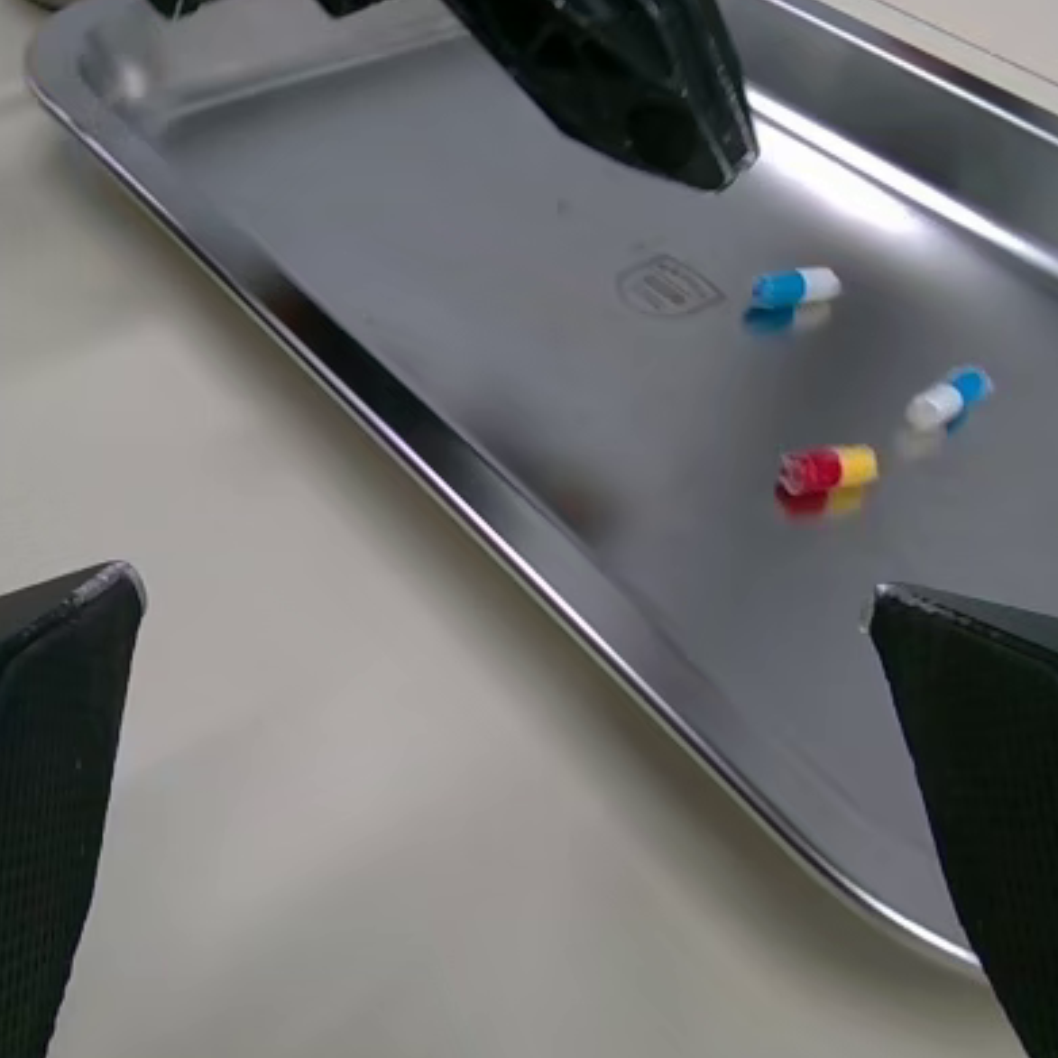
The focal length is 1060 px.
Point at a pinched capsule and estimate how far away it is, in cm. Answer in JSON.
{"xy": [821, 469], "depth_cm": 19.9}
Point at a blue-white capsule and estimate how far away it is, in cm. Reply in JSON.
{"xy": [802, 285], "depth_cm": 23.9}
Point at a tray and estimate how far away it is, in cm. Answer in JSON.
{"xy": [520, 307], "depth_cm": 23.8}
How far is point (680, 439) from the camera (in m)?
0.213
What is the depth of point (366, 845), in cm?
15.2
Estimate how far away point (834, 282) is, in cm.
24.3
